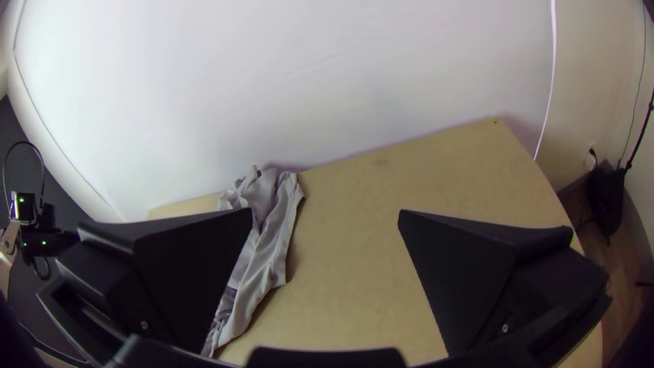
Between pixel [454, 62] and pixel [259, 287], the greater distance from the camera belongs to pixel [454, 62].
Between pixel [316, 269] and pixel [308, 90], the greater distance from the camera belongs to pixel [308, 90].
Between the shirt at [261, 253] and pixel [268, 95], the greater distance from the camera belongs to pixel [268, 95].
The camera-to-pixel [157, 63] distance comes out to 39.9 cm.
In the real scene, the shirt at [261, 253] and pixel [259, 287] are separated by 7.3 cm, point to point.
